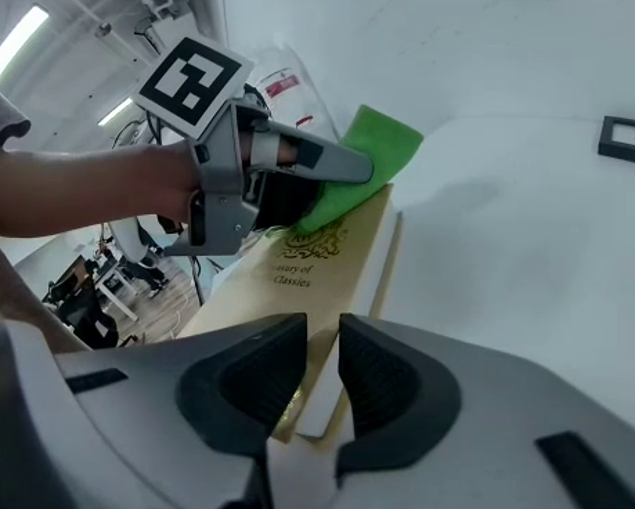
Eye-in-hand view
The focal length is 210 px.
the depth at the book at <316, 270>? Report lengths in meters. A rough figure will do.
roughly 0.15 meters

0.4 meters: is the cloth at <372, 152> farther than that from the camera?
no

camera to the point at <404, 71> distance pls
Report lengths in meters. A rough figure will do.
roughly 0.37 meters

